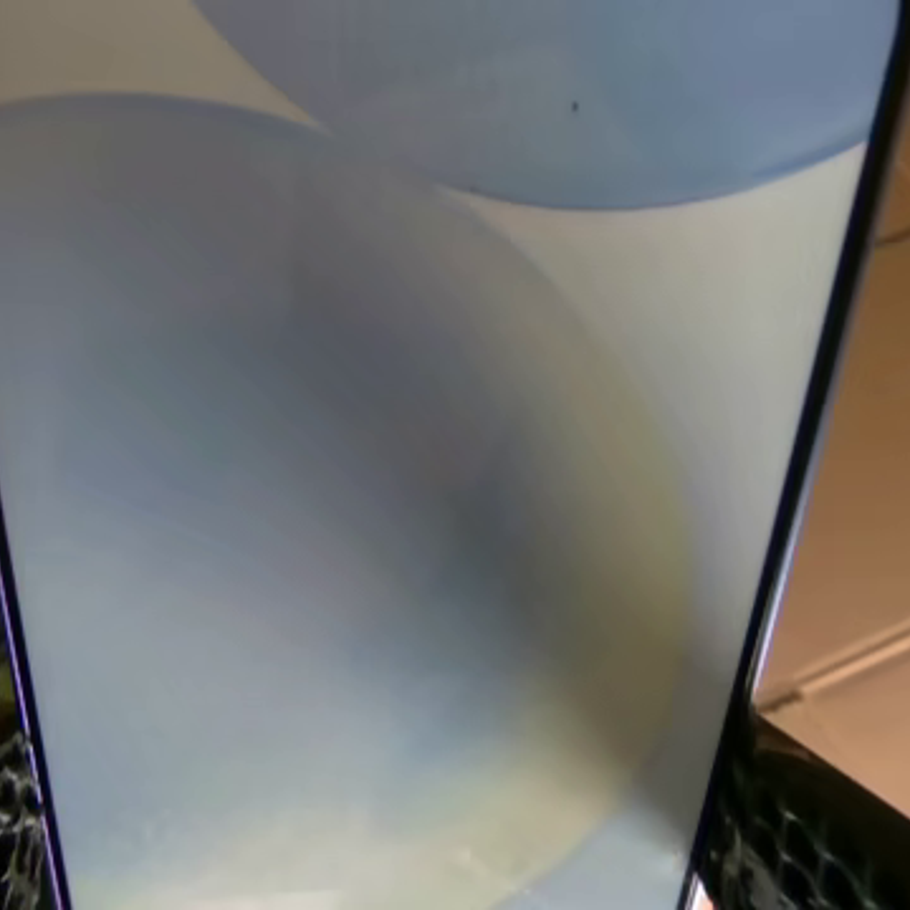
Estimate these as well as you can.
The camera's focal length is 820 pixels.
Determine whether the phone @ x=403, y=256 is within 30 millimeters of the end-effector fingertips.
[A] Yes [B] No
[B] No

